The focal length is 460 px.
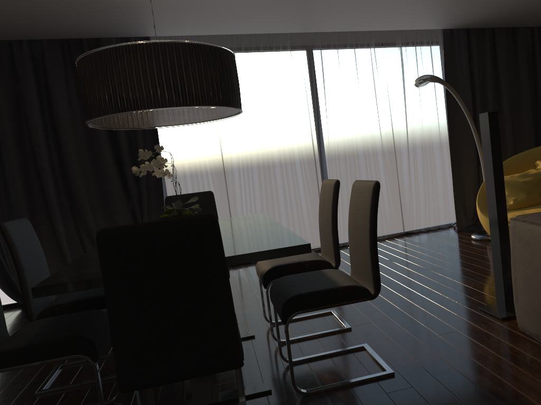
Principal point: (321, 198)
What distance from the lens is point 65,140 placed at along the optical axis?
4.53 metres

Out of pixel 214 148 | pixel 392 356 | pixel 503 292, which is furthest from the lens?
pixel 214 148

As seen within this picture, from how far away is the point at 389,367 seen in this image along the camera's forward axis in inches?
92.7

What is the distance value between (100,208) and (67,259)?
59cm

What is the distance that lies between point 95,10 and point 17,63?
4.13 ft

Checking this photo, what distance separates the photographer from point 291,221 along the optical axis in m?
5.57

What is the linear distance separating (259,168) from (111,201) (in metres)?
1.60

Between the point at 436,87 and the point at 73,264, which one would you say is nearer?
the point at 73,264

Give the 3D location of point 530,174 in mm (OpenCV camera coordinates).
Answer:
(2008, -227, 4462)

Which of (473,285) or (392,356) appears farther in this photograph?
(473,285)

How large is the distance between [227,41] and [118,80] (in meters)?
3.35

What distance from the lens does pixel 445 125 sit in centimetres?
621

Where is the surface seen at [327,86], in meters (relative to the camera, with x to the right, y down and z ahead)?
(0.07, -1.36, 5.66)

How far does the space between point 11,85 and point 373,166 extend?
3951mm

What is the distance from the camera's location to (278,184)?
18.1 feet

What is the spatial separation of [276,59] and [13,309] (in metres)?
3.80

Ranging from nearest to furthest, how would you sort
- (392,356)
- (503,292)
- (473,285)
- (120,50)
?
1. (120,50)
2. (392,356)
3. (503,292)
4. (473,285)

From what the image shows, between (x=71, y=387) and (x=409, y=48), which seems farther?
(x=409, y=48)

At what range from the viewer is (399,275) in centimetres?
416

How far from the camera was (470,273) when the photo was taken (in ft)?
12.9

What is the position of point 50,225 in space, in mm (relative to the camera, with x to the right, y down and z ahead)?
(-2637, 274, 4527)

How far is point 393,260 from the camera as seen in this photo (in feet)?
15.6

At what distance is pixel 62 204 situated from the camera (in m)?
4.60
